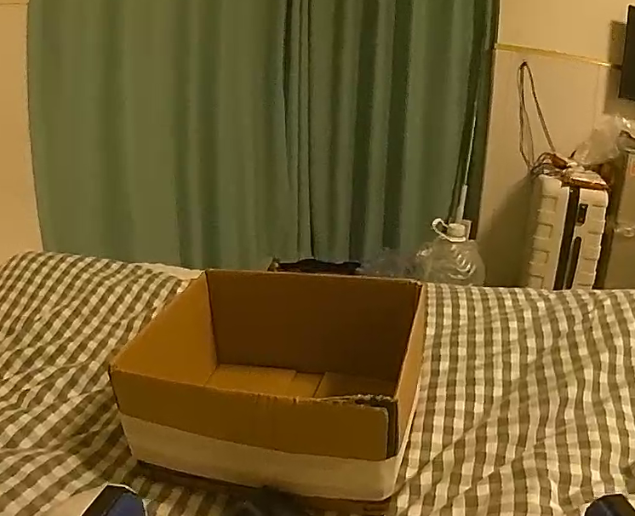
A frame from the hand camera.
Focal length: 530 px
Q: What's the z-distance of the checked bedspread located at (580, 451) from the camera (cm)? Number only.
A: 35.0
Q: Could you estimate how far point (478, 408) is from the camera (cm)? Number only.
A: 45.8
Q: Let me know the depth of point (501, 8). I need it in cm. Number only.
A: 206.7
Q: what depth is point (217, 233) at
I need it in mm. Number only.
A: 1919
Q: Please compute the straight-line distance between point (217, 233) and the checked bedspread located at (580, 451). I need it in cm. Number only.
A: 168.8
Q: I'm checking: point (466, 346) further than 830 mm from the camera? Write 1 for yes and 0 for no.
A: 0
